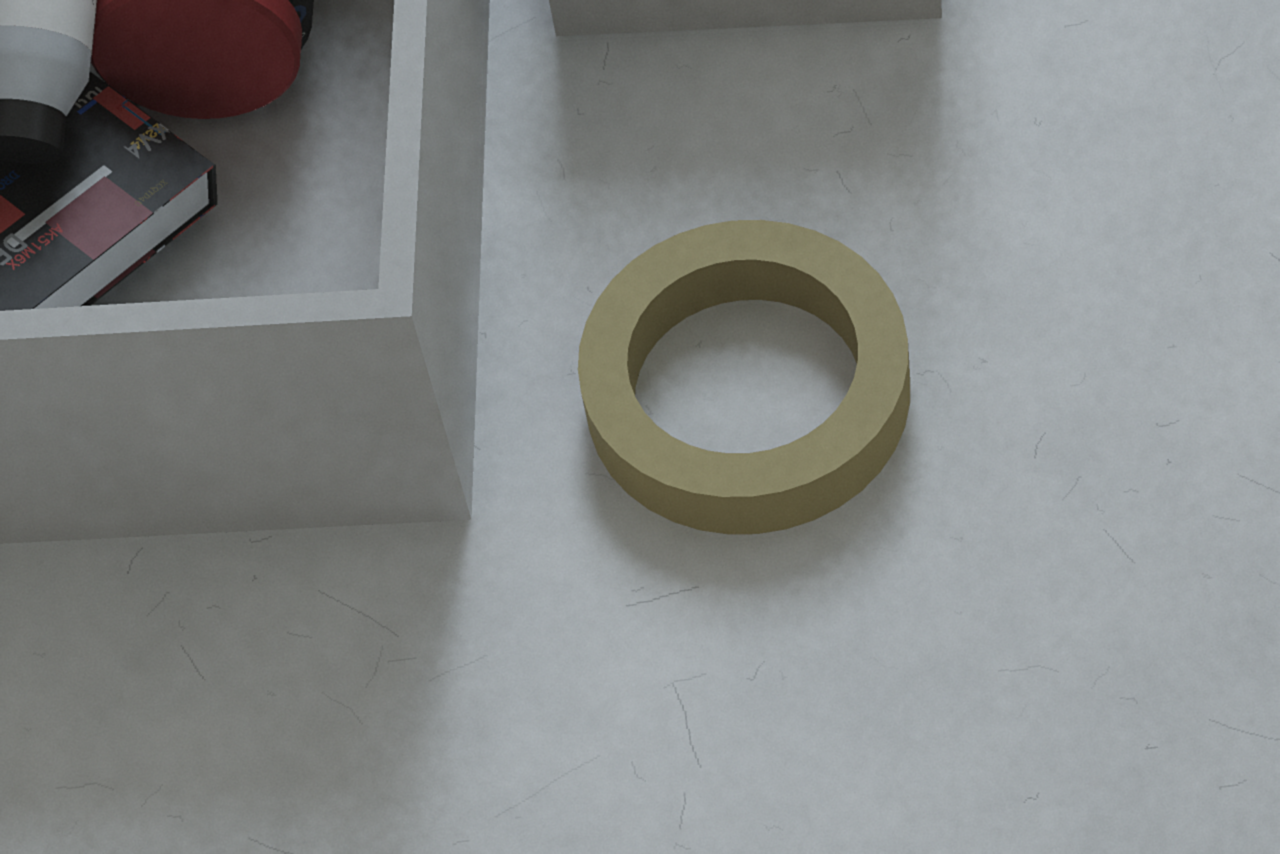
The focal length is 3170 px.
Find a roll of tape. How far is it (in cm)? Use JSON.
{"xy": [728, 276], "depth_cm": 106.5}
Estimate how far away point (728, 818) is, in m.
0.976
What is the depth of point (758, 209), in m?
1.098
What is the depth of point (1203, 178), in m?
1.085
